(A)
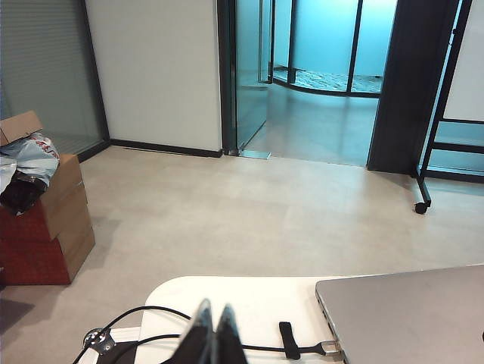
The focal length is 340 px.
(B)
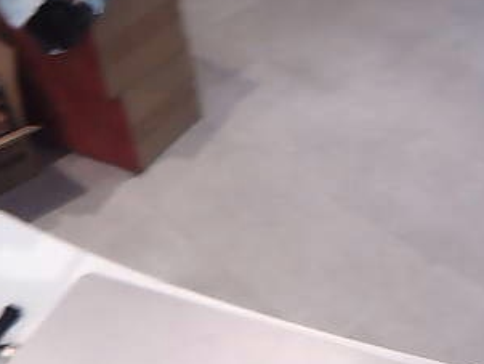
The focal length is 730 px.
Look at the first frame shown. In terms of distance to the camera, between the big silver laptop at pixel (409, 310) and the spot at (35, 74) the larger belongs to the spot at (35, 74).
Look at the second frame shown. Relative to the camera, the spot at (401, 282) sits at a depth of 1.4 m.
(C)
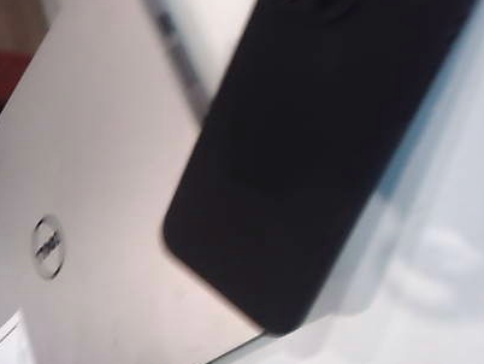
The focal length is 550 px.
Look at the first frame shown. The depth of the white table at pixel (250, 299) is 0.4 m.
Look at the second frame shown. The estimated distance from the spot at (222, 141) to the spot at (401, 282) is 0.7 m.
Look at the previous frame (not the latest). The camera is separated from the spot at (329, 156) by 1.8 m.
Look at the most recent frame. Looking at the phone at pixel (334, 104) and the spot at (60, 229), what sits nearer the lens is the phone at pixel (334, 104).
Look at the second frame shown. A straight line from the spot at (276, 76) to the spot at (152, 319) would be 1.7 m long.
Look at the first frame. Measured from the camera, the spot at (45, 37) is 2.1 m away.
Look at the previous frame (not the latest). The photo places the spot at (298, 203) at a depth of 1.7 m.
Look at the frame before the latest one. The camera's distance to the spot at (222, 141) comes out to 1.9 m.
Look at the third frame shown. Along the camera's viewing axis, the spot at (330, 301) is 0.2 m out.
